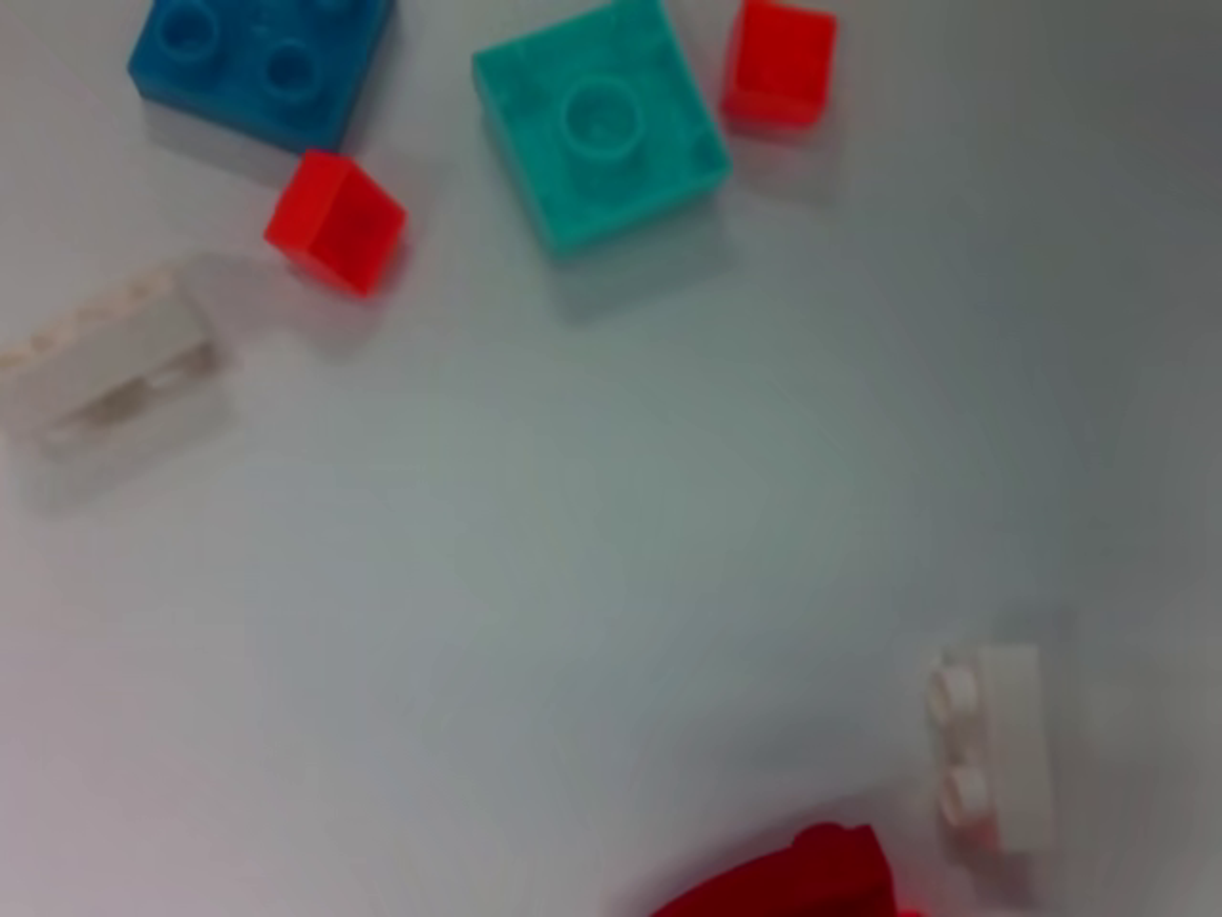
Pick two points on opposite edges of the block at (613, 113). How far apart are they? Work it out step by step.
True size ≈ 3.2 cm
Endpoints: (507, 161), (692, 79)
Size in the image = √((692 − 507)² + (161 − 79)²) = 202 px
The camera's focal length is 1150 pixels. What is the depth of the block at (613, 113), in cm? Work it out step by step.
Depth = focal length × true size / size in the image = 1150 × 3.2 / 202 = 18.2 cm
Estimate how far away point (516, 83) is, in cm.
18.4
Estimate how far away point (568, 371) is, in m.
0.189
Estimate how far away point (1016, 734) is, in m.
0.179
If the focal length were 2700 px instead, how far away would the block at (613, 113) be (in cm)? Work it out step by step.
Depth = focal length × true size / size in the image = 2700 × 3.2 / 202 = 42.8 cm
